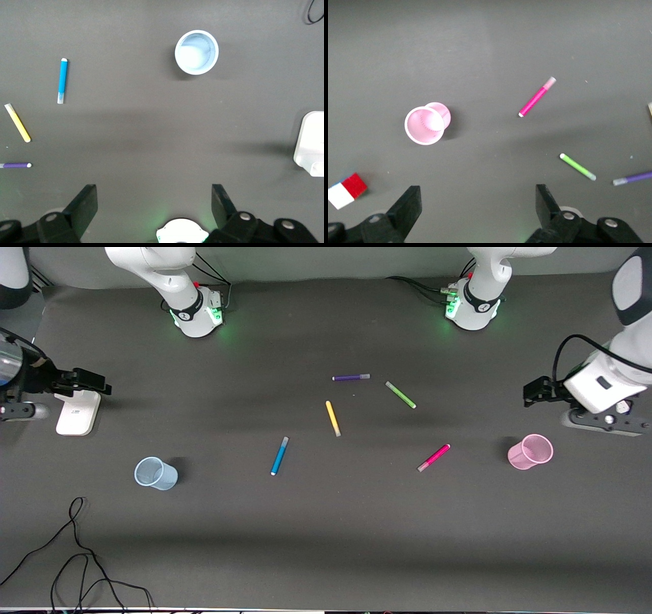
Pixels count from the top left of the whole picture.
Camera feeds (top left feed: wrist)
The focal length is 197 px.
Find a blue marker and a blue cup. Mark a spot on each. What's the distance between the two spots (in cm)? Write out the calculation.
Blue marker: at (62, 79), depth ≈ 55.9 cm
Blue cup: at (196, 52), depth ≈ 50.5 cm
Difference in the image plane ≈ 37.9 cm
Depth difference = 55.9 − 50.5 = 5.4 cm
Total distance = √(difference in the image plane² + depth difference²) = √(37.9² + 5.4²) = 38.3 cm
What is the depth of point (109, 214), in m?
0.726
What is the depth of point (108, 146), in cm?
62.8
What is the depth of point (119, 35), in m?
0.512
